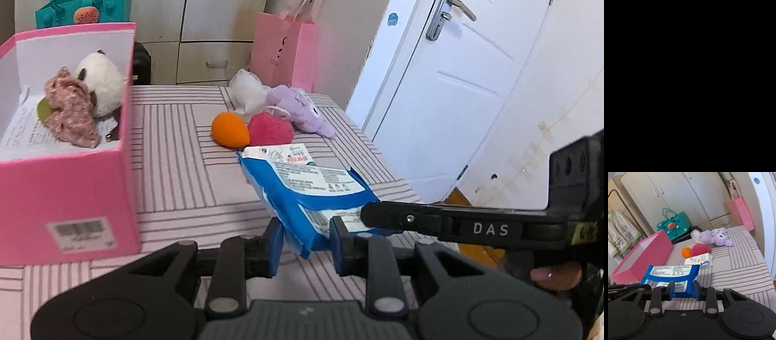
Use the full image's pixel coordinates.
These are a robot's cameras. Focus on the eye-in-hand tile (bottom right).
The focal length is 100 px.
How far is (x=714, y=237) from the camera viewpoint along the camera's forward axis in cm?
31.1

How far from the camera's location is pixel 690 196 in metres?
0.94

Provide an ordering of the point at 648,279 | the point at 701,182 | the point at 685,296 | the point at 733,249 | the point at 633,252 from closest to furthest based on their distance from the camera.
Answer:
the point at 685,296
the point at 648,279
the point at 733,249
the point at 633,252
the point at 701,182

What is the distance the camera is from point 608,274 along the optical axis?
48.08 inches

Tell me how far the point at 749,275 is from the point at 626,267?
20.33 inches

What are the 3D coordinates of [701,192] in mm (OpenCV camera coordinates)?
(123, -699, 903)

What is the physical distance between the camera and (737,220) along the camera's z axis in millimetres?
776

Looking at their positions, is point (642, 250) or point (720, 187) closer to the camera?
point (642, 250)

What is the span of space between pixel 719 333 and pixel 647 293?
74 millimetres

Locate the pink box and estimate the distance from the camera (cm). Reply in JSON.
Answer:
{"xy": [653, 252], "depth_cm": 35.9}

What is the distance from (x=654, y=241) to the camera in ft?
1.24

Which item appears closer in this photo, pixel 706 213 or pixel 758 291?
pixel 758 291

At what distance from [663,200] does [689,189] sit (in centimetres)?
32.9

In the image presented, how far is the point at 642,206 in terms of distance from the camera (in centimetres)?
100.6

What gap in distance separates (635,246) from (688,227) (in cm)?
87.5

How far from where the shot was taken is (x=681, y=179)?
0.81m

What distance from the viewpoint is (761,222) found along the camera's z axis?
441mm

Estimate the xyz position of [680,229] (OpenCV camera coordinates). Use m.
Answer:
(-0.114, -0.278, 0.975)
